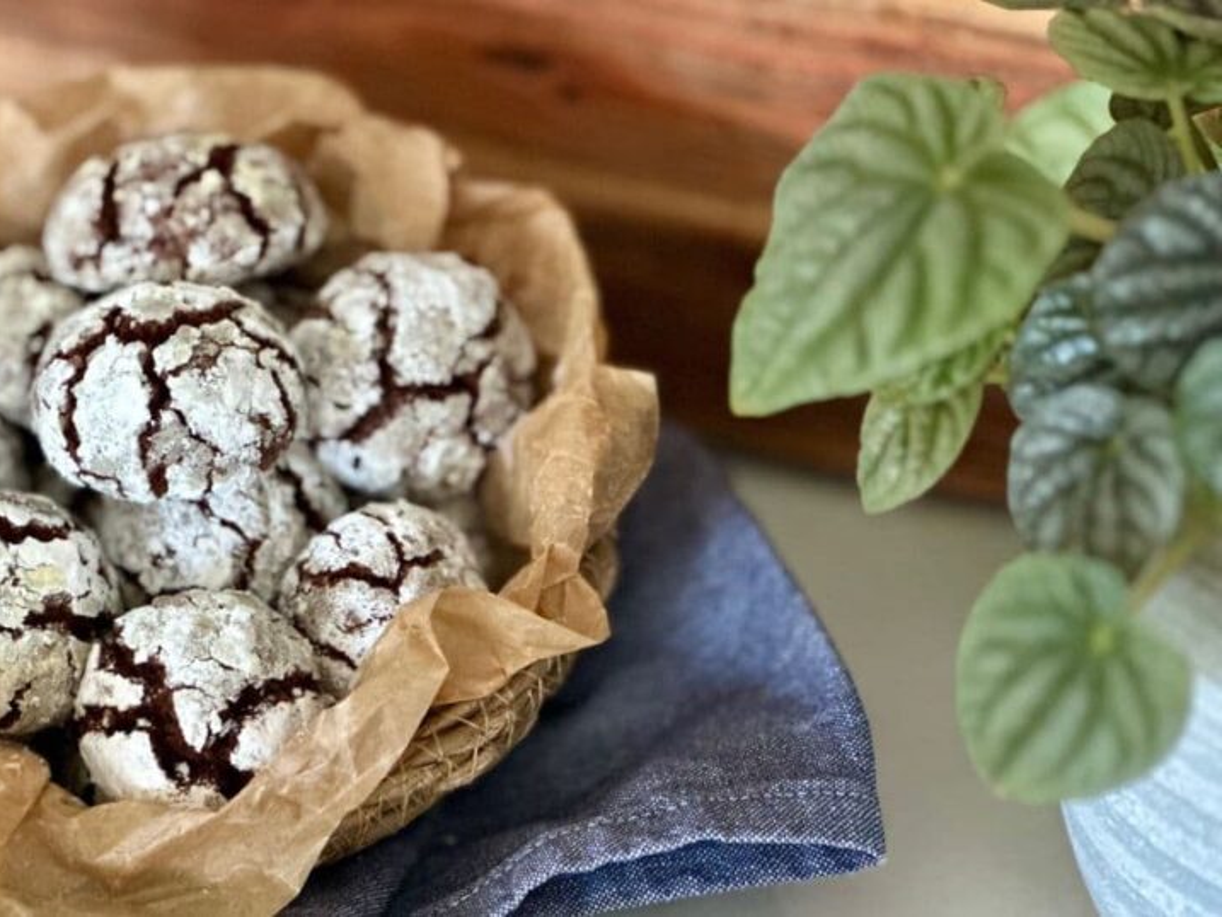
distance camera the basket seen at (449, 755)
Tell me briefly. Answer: Around 15.6 inches.
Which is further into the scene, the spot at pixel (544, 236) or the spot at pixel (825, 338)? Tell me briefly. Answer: I think the spot at pixel (544, 236).
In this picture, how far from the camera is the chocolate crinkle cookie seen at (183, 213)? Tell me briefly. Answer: Roughly 17.3 inches from the viewpoint.
